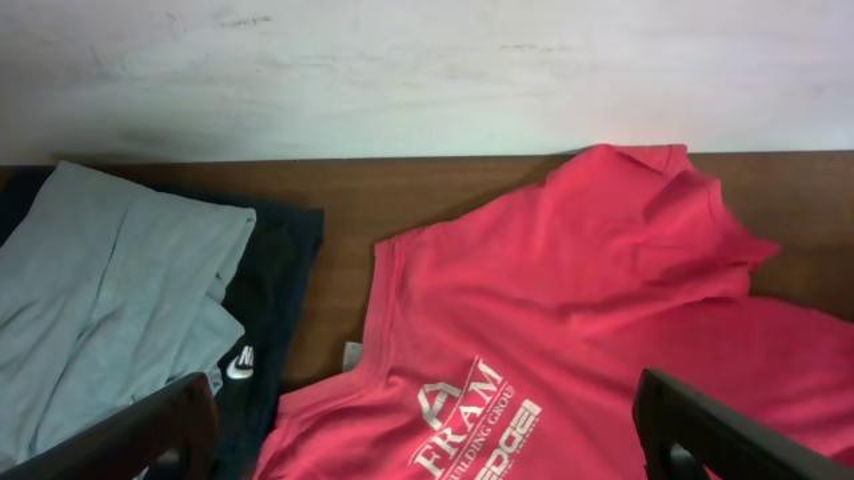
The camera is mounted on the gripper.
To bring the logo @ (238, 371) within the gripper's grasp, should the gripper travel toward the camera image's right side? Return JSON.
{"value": "no"}

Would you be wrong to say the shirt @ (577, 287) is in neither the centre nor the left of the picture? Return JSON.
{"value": "no"}

